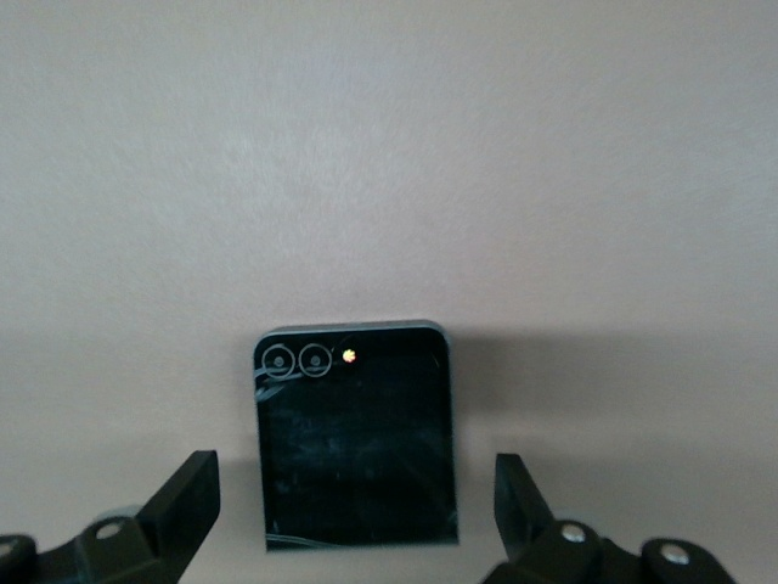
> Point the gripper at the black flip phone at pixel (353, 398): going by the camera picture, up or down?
Up.
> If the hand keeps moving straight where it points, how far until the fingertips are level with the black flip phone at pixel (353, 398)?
0.5 in.
